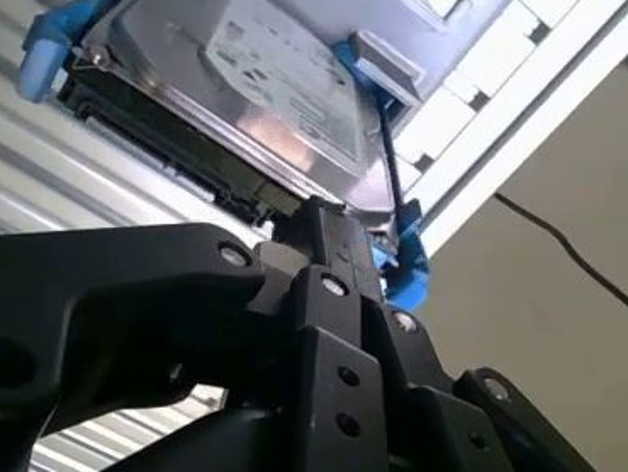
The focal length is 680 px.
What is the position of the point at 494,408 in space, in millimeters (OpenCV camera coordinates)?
(30, 28, 110)

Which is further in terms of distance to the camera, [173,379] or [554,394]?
[554,394]

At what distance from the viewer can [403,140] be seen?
338 mm

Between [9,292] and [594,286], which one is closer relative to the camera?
[9,292]

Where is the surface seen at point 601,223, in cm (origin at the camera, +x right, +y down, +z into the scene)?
(55.6, -2.4, 130.6)

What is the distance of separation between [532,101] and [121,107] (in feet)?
0.745

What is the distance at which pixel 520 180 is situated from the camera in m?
1.251

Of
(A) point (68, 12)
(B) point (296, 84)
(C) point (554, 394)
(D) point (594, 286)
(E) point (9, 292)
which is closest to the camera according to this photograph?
(E) point (9, 292)

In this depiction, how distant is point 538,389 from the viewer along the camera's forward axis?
1.546m

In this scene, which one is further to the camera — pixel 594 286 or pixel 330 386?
pixel 594 286

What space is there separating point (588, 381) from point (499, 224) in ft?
1.683

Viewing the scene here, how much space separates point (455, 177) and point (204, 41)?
185 millimetres

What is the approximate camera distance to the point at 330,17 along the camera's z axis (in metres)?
0.299

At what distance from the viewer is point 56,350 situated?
0.076 metres

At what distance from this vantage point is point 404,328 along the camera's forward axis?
0.123 meters

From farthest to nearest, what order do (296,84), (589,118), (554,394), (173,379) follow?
(554,394), (589,118), (296,84), (173,379)

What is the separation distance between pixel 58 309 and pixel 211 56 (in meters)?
0.126

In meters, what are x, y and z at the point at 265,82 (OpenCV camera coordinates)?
(-0.015, -0.047, 0.207)

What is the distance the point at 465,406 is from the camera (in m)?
0.100

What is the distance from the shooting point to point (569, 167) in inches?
48.79

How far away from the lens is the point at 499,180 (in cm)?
35.0

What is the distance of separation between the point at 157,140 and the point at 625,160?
4.049 feet

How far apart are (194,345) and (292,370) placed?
0.022 metres
